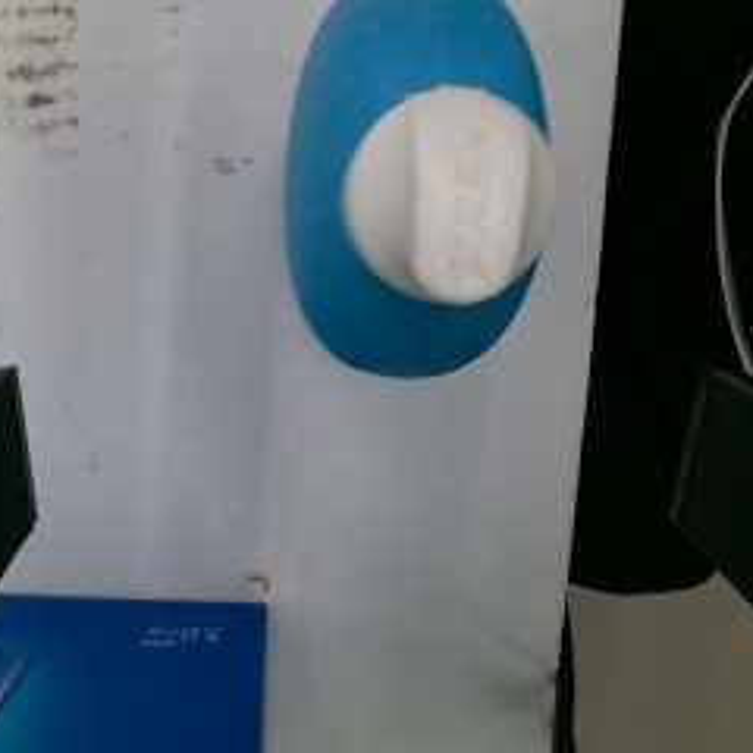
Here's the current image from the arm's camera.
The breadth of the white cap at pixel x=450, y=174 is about 3.2 centimetres.
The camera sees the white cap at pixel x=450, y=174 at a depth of 9.8 centimetres.
